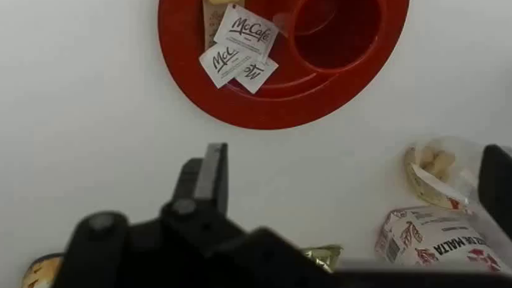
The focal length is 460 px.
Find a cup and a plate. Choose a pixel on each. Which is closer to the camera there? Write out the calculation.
Cup: at (337, 22), depth ~ 47.4 cm
Plate: at (277, 115), depth ~ 52.9 cm
Compare the depths: 47.4 < 52.9
Answer: cup
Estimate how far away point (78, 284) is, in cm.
8.9
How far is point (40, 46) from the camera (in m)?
0.428
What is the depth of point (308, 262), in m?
0.089
